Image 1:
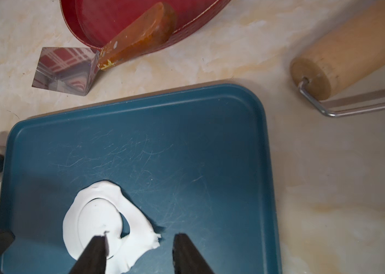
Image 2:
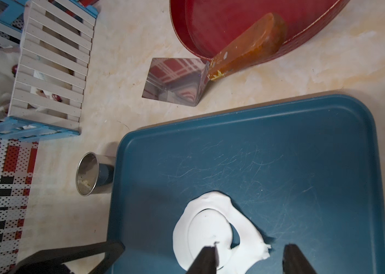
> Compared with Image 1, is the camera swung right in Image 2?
no
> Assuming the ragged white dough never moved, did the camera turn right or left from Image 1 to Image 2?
left
